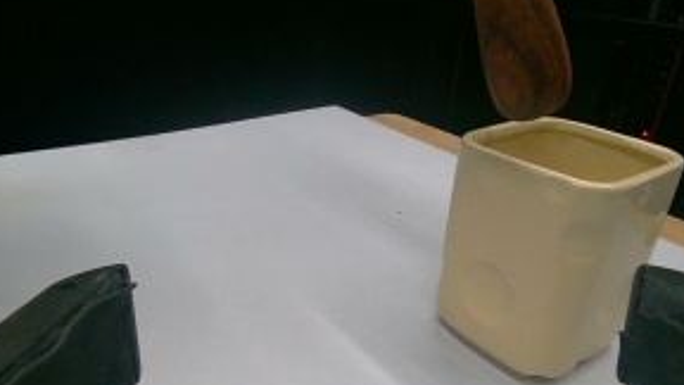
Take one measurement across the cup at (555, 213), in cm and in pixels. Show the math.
True size ≈ 13.3 cm
Edge pixels: (512, 366), (581, 124)
Size in the image = √((581 − 512)² + (366 − 124)²) = 252 px
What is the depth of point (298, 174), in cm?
49.4
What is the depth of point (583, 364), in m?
0.274
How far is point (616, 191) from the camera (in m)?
0.203
